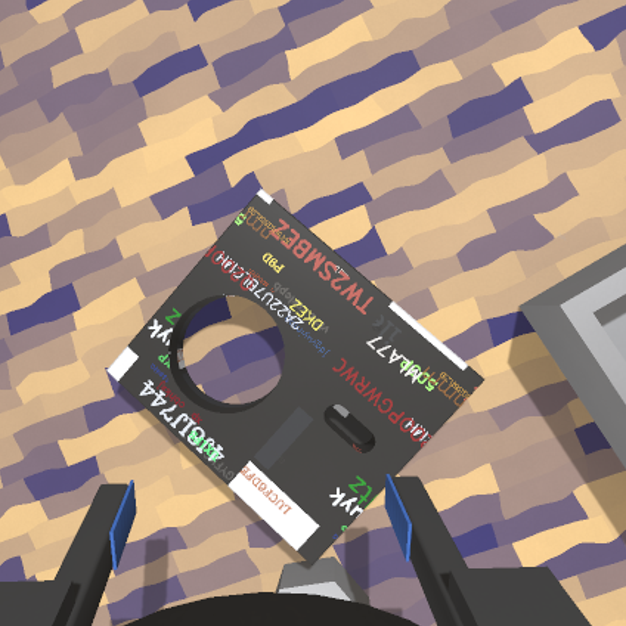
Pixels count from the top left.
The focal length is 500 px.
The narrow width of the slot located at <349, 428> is 8 mm.
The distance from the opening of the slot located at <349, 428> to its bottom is 11 mm.
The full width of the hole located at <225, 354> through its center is 40 mm.
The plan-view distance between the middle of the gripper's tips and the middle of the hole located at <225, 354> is 36 mm.
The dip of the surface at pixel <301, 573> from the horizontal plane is 90°.
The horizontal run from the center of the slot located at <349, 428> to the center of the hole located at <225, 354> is 48 mm.
